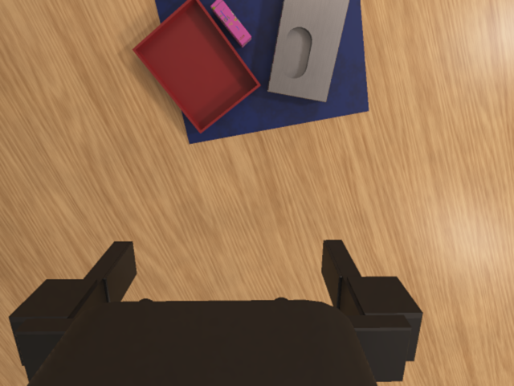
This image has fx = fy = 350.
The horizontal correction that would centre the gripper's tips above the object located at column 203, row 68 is 3.9 in.
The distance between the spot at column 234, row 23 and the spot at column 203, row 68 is 2.6 in.
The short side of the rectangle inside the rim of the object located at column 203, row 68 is 3.5 in.
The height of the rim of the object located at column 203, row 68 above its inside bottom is 0.7 in.
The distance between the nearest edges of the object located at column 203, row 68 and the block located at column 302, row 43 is 0.4 in.
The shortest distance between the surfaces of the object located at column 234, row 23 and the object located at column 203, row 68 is 0.2 in.
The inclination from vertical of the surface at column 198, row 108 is 90 degrees.
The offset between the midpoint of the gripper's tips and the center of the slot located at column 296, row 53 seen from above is 4.7 in.
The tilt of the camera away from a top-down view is 18 degrees.
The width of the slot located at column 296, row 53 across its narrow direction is 1.2 in.
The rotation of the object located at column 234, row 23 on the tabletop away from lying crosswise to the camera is 49 degrees.
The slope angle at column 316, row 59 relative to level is 0 degrees.
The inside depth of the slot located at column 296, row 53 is 0.4 in.
